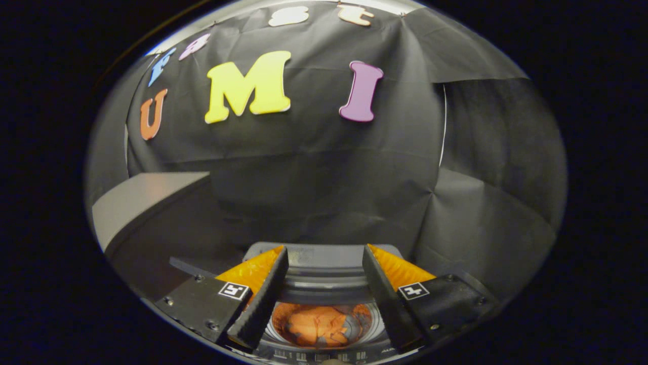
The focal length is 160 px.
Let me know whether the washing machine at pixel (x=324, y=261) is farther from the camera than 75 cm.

nope

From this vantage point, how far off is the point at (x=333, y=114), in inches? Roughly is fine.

The point at (x=333, y=114) sits about 22 in away.

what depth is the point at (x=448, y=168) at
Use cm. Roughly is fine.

Around 51 cm.

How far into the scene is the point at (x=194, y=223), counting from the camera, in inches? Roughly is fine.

It's roughly 8 in from the lens.

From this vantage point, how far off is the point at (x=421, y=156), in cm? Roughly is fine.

Depth: 56 cm.

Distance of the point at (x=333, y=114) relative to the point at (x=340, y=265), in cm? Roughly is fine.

~55 cm

